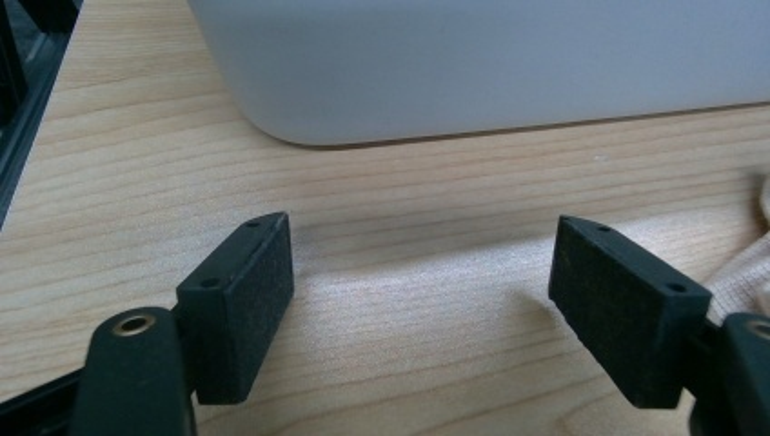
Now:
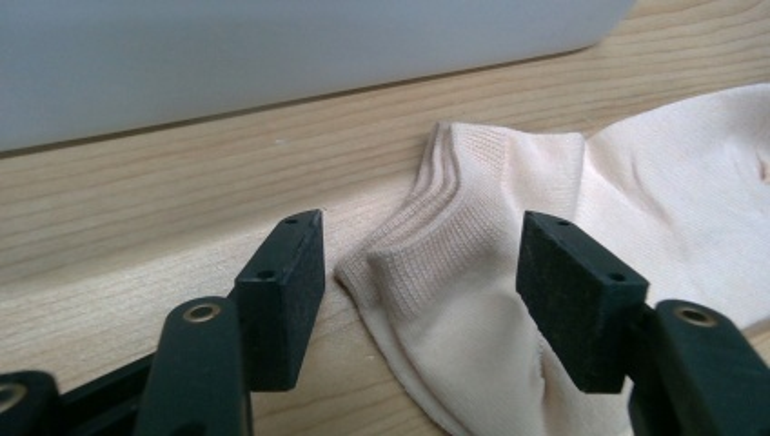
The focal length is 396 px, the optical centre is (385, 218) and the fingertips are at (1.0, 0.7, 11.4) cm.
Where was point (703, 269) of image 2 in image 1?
out of view
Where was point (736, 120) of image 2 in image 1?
out of view
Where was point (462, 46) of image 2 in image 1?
out of view
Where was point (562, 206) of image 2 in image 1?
out of view
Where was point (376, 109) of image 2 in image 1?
[689, 136]
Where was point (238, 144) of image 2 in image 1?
[561, 156]
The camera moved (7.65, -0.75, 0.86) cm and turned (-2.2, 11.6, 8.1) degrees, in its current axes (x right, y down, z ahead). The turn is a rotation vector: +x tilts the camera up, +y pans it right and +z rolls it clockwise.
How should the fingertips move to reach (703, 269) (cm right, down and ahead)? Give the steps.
Match in image 1: out of view, so can't triangulate
Depth ≈ 13.7 cm
Right of the camera ≈ 11.2 cm
Down from the camera ≈ 1.8 cm
From the fingertips = (right, down, depth) - fingertips = (11.2, 1.8, 13.7) - (1.0, 0.7, 11.4) = (10.2, 1.1, 2.3) cm
Between the fingers? no
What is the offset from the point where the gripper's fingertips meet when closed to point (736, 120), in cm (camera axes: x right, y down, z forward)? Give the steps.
Match in image 1: out of view, so can't triangulate
Depth ≈ 16.5 cm
Right of the camera ≈ 14.8 cm
Down from the camera ≈ -4.1 cm
From the fingertips = (right, down, depth) - fingertips = (14.8, -4.1, 16.5) - (1.0, 0.7, 11.4) = (13.8, -4.8, 5.1) cm
Between the fingers? no
